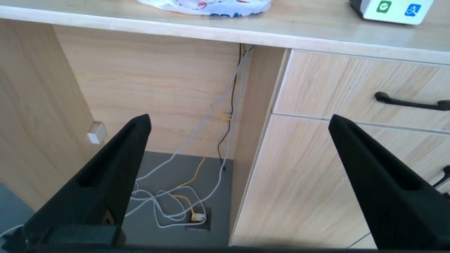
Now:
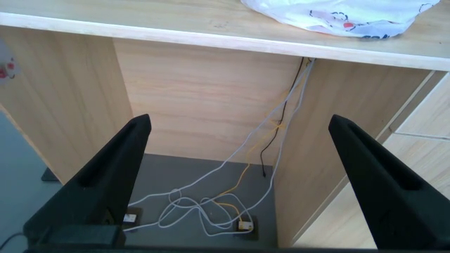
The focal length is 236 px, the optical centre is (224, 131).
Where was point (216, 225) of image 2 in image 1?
[168, 216]
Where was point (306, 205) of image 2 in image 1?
[240, 194]
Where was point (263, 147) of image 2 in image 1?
[220, 140]
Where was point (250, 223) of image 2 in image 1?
[203, 215]
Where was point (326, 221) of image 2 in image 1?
[253, 208]
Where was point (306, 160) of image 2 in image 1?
[243, 150]
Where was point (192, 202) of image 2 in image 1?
[147, 194]
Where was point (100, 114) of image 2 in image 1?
[41, 104]
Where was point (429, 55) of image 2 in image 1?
[267, 32]
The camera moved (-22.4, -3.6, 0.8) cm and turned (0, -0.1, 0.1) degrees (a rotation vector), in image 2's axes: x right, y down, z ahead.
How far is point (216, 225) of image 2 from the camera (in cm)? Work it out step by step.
Same point in image 1: (168, 216)
Lens distortion: small
With the camera's turn undone = (168, 216) rotated by (0, 0.1, -0.1) degrees = (169, 216)
Parallax in x = 169 - 216 = -47 px
Pixels from centre = 169 - 224 = -55 px
Depth = (focal length * move right - pixels from centre * move ahead) / parallax = (236 * (-22.4) - (-55) * 0.8) / (-47) = (-5286.4 - (-44)) / (-47) = -5242.4 / (-47) = 111.5 cm
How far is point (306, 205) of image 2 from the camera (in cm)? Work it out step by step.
Same point in image 1: (240, 194)
Lens distortion: small
With the camera's turn undone = (240, 194) rotated by (0, 0.1, -0.1) degrees = (241, 194)
Parallax in x = 241 - 306 = -65 px
Pixels from centre = 241 - 224 = 17 px
Depth = (focal length * move right - pixels from centre * move ahead) / parallax = (236 * (-22.4) - 17 * 0.8) / (-65) = (-5286.4 - 13.6) / (-65) = -5300 / (-65) = 81.5 cm
